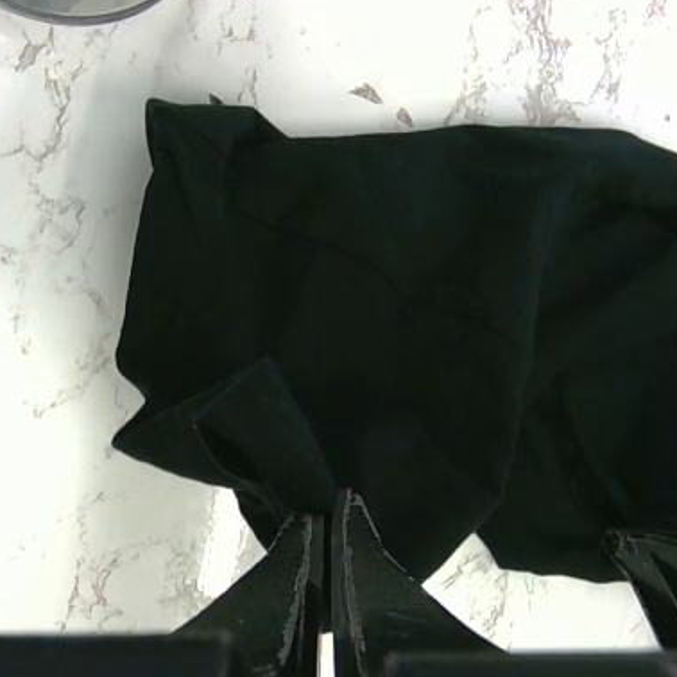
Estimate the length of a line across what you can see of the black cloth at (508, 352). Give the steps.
True size ≈ 20.8 cm
Opposite edges: (495, 555), (523, 128)
Size in pixels = √((523 - 495)² + (555 - 128)²) = 428 px
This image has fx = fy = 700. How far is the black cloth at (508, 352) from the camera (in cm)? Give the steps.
Depth = focal length · true size / size in pixels = 700 · 20.8 / 428 = 34.0 cm
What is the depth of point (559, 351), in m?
0.344
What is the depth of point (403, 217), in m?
0.294
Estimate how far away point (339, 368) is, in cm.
29.5
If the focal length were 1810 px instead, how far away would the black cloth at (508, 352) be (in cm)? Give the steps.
Depth = focal length · true size / size in pixels = 1810 · 20.8 / 428 = 88.0 cm
